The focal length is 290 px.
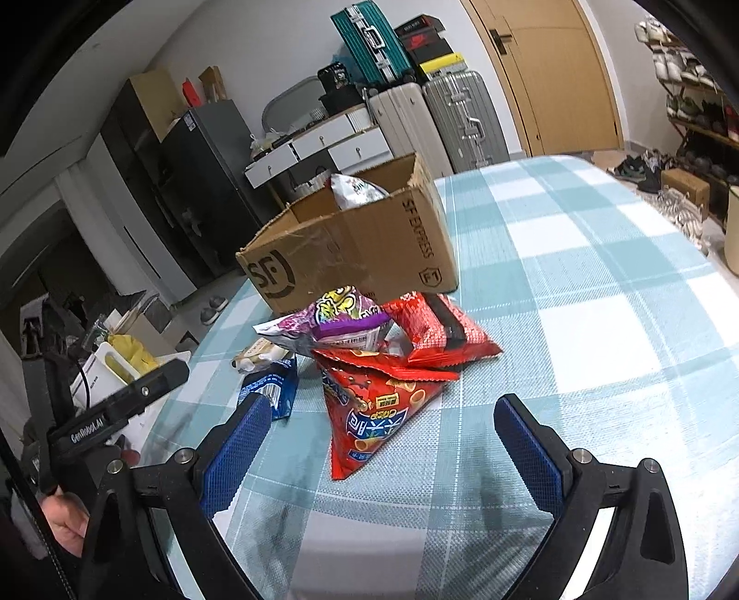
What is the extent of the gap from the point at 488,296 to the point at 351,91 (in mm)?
1966

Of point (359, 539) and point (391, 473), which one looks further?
point (391, 473)

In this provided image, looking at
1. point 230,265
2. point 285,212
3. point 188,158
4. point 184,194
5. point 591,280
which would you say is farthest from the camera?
point 230,265

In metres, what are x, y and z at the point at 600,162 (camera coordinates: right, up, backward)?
(1.860, 1.332, -1.597)

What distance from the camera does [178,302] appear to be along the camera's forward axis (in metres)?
3.031

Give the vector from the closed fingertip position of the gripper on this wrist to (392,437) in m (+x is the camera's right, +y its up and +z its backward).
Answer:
(0.005, -0.040, -0.044)

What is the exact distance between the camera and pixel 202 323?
2.051 metres

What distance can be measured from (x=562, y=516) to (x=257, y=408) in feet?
0.336

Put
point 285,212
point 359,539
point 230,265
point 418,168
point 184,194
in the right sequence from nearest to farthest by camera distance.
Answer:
point 359,539, point 418,168, point 285,212, point 184,194, point 230,265

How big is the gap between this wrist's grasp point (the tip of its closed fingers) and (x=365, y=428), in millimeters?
32

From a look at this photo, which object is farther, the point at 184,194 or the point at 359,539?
the point at 184,194

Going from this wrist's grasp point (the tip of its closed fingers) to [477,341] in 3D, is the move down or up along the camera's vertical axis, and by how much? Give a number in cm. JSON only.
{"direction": "up", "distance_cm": 2.3}

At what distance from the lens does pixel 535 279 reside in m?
0.222

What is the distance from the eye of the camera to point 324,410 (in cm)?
21.4

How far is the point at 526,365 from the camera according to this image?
169mm

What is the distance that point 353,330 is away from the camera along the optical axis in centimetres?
17.0

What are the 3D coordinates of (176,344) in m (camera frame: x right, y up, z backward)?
(-1.389, -0.174, -1.538)

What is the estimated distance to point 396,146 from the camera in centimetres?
165.9

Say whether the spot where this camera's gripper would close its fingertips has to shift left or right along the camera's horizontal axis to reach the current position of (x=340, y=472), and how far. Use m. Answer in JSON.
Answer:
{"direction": "left", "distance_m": 0.028}

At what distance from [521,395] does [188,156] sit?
2.729m

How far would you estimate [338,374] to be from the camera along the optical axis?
0.146m

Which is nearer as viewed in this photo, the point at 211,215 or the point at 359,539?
the point at 359,539

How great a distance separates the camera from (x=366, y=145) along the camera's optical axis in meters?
1.689

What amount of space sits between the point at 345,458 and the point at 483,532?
0.093 meters

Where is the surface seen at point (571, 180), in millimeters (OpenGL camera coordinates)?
(294, 216, -332)

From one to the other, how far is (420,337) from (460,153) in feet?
6.156

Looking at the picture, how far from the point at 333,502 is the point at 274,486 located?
5.7 cm
